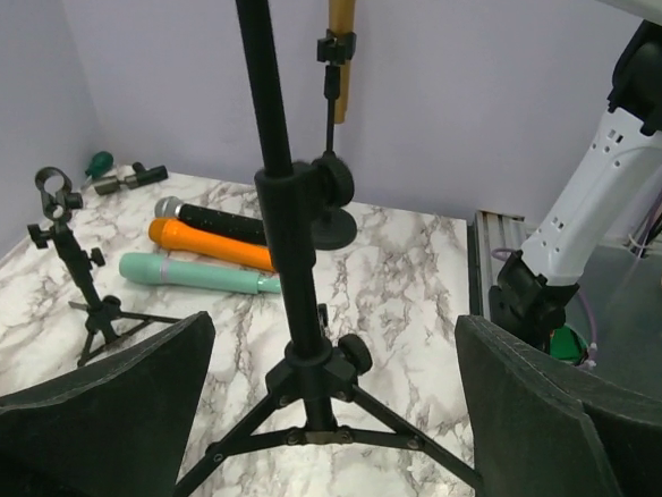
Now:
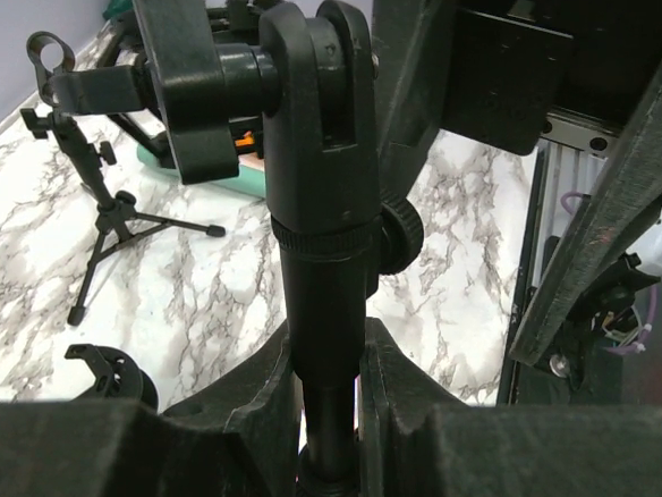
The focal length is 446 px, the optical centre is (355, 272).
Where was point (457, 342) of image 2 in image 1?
[426, 385]
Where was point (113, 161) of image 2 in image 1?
[102, 264]
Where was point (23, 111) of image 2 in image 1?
[29, 227]
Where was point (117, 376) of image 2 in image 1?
hidden
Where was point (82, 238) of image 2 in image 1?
[70, 348]
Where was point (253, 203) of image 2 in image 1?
[225, 297]
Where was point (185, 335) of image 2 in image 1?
hidden
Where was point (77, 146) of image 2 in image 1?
[72, 252]
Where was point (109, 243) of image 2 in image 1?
[96, 345]
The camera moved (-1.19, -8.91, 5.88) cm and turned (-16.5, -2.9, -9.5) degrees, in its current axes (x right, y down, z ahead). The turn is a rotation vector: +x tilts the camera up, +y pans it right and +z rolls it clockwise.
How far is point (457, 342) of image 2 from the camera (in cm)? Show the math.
In image 1: (426, 385)
Lens distortion: small
Without the rotation = (426, 385) rotated by (16.5, 2.9, 9.5) degrees = (438, 267)
Parallax in y = 267 − 342 = -75 px
Pixels from centre = 267 − 272 = -5 px
Depth = (focal length × move down − pixels from centre × move ahead) ÷ parallax = (446 × (-8.91) − (-5) × 5.88) ÷ (-75) = (-3973.86 − (-29.4)) ÷ (-75) = -3944.46 ÷ (-75) = 52.6 cm
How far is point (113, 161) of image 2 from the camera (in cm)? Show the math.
In image 1: (102, 264)
Lens distortion: small
Without the rotation = (102, 264) rotated by (16.5, 2.9, 9.5) degrees = (132, 91)
Parallax in y = 91 − 161 = -70 px
Pixels from centre = 91 − 272 = -181 px
Depth = (focal length × move down − pixels from centre × move ahead) ÷ parallax = (446 × (-8.91) − (-181) × 5.88) ÷ (-70) = (-3973.86 − (-1064.28)) ÷ (-70) = -2909.58 ÷ (-70) = 41.6 cm
